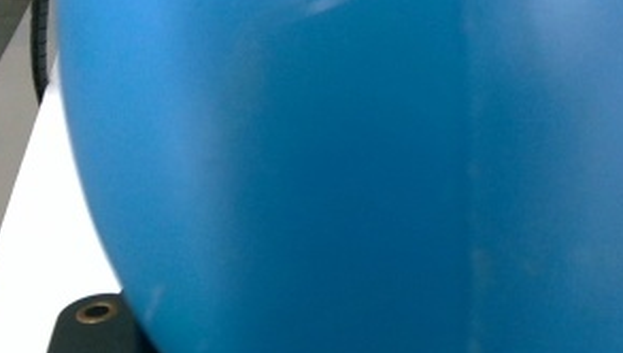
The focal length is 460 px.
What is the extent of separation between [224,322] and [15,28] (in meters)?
1.739

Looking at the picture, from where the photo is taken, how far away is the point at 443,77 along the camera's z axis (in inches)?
1.86

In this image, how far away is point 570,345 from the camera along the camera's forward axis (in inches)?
2.31

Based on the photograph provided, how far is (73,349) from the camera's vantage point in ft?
0.228

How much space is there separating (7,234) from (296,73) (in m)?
0.282

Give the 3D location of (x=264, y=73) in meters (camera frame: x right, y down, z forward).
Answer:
(-0.005, -0.010, 0.047)

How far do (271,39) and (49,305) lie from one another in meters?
0.247

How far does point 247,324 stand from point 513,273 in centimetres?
3.2

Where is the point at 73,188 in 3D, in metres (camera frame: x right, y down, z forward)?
(-0.151, 0.007, 0.283)

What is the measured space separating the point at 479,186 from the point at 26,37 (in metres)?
1.699

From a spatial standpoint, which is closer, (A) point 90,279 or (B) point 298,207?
(B) point 298,207

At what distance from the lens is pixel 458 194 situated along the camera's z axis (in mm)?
50

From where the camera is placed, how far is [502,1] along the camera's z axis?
0.047 metres

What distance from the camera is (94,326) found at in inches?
2.96

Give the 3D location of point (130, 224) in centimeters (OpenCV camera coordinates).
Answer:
(-2.4, 0.6, 5.9)

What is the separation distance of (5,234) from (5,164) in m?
1.032

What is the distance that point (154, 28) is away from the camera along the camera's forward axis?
0.050 metres

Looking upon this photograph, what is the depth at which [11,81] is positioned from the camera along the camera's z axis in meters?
1.289

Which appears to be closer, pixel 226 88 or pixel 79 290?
pixel 226 88

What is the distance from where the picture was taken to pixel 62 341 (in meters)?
0.071

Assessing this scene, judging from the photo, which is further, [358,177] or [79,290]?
[79,290]
